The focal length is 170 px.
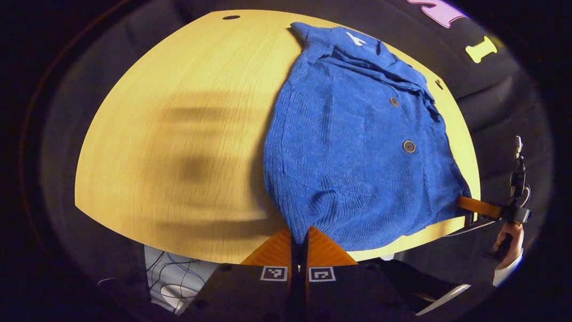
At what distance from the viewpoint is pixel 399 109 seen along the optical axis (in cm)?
26.5

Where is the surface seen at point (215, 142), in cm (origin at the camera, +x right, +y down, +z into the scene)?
(-8.4, -2.6, 19.1)

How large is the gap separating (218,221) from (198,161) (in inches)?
3.17

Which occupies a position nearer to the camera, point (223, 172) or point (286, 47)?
point (223, 172)

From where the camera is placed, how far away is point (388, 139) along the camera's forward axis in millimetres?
234

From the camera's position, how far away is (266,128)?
0.681 ft

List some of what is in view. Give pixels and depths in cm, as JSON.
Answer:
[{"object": "round wooden table", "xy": [170, 133], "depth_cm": 18.3}, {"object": "blue corduroy buttoned garment", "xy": [352, 144], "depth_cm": 21.8}]

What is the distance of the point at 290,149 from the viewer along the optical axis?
0.20m

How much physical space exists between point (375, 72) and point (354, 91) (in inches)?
3.70

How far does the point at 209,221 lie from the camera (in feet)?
0.53

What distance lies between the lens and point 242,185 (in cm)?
18.1

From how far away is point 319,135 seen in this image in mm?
214

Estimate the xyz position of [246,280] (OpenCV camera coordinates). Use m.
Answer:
(-0.021, 0.064, 0.061)

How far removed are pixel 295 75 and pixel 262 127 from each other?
0.12 metres

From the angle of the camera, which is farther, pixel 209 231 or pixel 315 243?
pixel 209 231

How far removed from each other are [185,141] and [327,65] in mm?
268

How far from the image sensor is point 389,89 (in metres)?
0.28

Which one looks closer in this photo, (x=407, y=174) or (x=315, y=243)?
(x=315, y=243)
